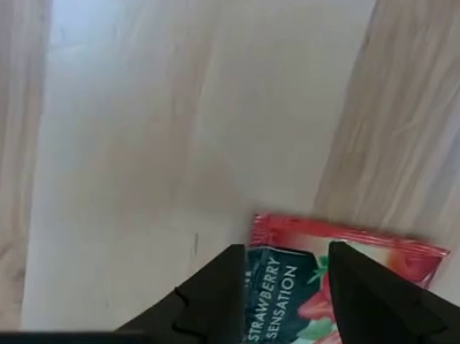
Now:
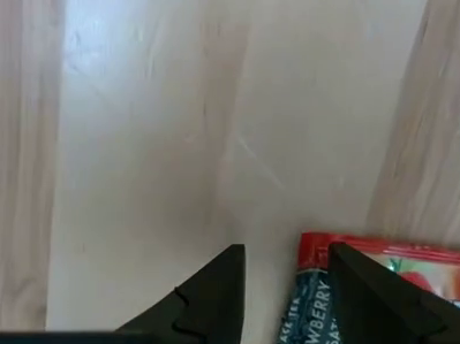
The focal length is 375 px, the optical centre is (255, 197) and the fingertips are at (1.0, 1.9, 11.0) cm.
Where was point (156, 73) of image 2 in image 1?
[132, 65]
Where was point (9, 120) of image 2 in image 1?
out of view
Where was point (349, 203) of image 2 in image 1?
[298, 191]
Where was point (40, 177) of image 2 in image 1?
[24, 156]
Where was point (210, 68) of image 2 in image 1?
[180, 64]
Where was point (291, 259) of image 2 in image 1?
[243, 237]
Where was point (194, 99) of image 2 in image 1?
[164, 91]
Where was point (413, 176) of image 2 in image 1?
[355, 170]
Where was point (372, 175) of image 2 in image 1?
[319, 167]
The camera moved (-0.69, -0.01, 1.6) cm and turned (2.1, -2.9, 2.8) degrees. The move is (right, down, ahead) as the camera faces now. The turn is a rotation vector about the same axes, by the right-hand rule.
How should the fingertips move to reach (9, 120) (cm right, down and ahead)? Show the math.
Same point in image 1: out of view, so can't triangulate
Depth by eye ≈ 9.4 cm
Right of the camera = (x − centre x) × depth ÷ focal length = (9 − 255) × 9.4 ÷ 375 = -6.2 cm
Down from the camera = (y − centre y) × depth ÷ focal length = (120 − 197) × 9.4 ÷ 375 = -1.9 cm
From the fingertips = (right, down, depth) − fingertips = (-6.2, -1.9, 9.4) − (1.0, 1.9, 11.0) = (-7.2, -3.8, -1.6) cm
Between the fingers? no
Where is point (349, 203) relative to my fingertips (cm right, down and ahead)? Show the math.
Same point in image 1: (298, 191)
Lens distortion: small
Corrected for the turn = (298, 191) rotated by (-2.1, 2.9, -2.8) degrees = (317, 202)
Parallax in x = 317 − 349 = -32 px
Pixels from centre = 317 − 255 = 62 px
Depth = (focal length × move right − pixels from centre × move ahead) ÷ parallax = (375 × (-0.69) − 62 × 1.6) ÷ (-32) = (-258.75 − 99.2) ÷ (-32) = -357.95 ÷ (-32) = 11.2 cm
Right of the camera = (x − centre x) × depth ÷ focal length = (349 − 255) × 11.2 ÷ 375 = 2.8 cm
Down from the camera = (y − centre y) × depth ÷ focal length = (203 − 197) × 11.2 ÷ 375 = 0.2 cm
From the fingertips = (right, down, depth) − fingertips = (2.8, 0.2, 11.2) − (1.0, 1.9, 11.0) = (1.8, -1.7, 0.2) cm
Between the fingers? maybe
